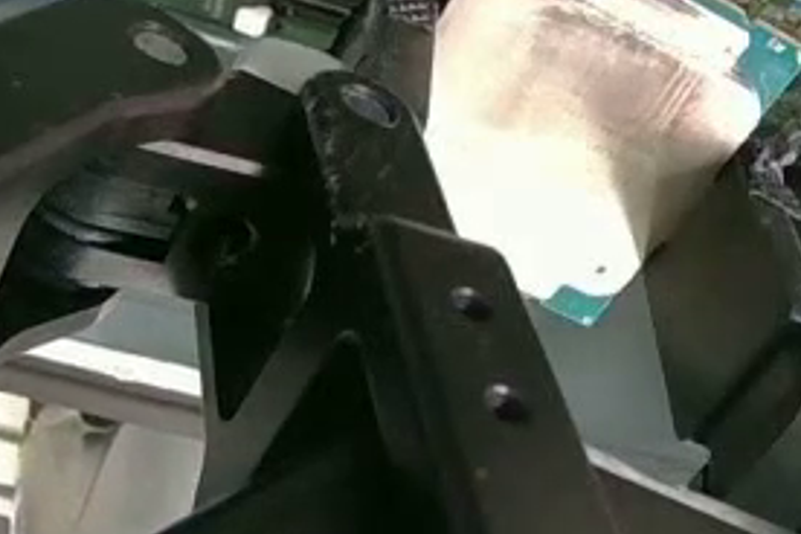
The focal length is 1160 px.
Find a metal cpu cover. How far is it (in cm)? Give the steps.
Pixel: (599, 85)
Opposite edges: (440, 21), (698, 193)
Size in the image = √((698 − 440)² + (193 − 21)²) = 310 px
Physical size ≈ 3.9 cm
Depth = focal length × physical size / size in the image = 1160 × 3.9 / 310 = 14.6 cm
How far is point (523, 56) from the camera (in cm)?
13.9
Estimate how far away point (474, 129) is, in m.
0.146
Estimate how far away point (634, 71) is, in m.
0.139
